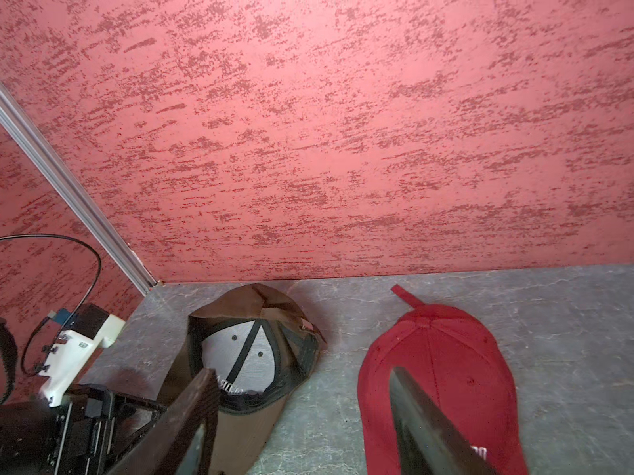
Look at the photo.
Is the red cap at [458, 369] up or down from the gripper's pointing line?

down

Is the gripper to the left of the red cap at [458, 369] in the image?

yes

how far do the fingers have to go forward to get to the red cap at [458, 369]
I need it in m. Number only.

0.130

